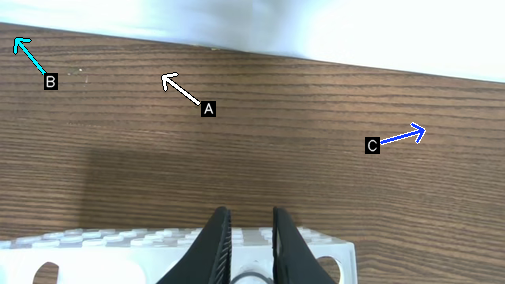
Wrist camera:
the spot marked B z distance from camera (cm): 23
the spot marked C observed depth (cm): 24
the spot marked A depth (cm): 23
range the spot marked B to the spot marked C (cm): 38
